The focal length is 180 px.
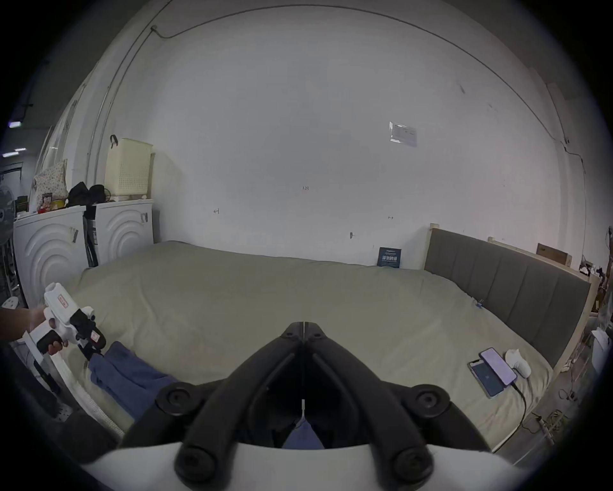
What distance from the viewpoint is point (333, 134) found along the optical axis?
1062 mm

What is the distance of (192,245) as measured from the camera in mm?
1164

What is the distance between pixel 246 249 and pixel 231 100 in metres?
1.165

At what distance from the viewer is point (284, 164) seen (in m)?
1.119

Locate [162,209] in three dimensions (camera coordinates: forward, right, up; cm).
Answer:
(121.7, -124.0, 31.2)

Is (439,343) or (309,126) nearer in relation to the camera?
(439,343)

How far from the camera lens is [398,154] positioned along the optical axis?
3.475ft

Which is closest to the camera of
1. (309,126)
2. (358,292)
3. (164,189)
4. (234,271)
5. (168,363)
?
(168,363)

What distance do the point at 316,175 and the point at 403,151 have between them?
2.157 ft

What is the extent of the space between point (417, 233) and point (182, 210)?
1.800m

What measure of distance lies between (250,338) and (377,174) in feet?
3.842

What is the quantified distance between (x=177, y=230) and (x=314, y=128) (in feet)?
4.297

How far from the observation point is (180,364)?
27.4 centimetres

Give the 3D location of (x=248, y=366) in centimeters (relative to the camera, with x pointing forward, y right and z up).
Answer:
(6.2, -2.4, -5.0)

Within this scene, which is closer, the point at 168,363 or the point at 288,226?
the point at 168,363

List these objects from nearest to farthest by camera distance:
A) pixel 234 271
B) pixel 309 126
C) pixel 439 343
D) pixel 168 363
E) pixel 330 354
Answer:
pixel 330 354 → pixel 168 363 → pixel 439 343 → pixel 234 271 → pixel 309 126

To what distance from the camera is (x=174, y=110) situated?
102.3 centimetres

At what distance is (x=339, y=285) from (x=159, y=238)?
155.6 cm

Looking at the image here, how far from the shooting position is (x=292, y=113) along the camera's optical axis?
1.040 meters

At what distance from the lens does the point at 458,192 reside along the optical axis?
1073 mm

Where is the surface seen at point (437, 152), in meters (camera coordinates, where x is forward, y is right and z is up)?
(1.023, 0.992, 0.710)

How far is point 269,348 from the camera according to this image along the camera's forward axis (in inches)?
3.06

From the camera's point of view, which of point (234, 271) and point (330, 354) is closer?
point (330, 354)
